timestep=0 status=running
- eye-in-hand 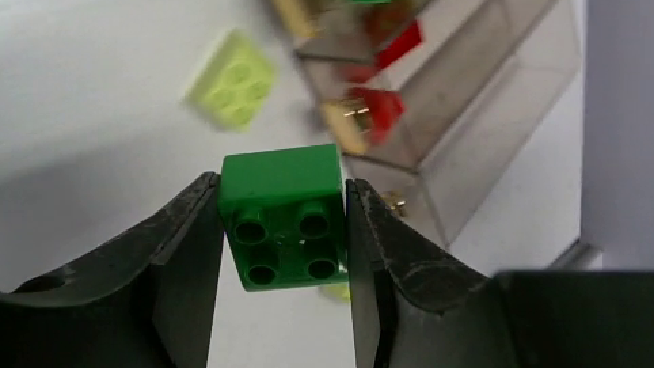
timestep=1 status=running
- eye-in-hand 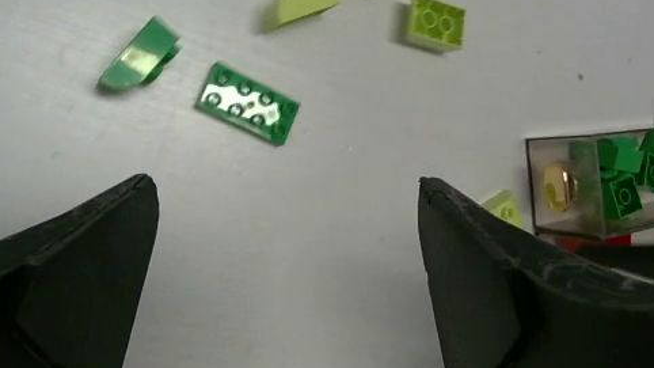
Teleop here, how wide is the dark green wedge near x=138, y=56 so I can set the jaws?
22mm
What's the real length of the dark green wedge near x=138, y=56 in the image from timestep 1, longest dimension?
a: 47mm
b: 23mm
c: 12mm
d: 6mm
a
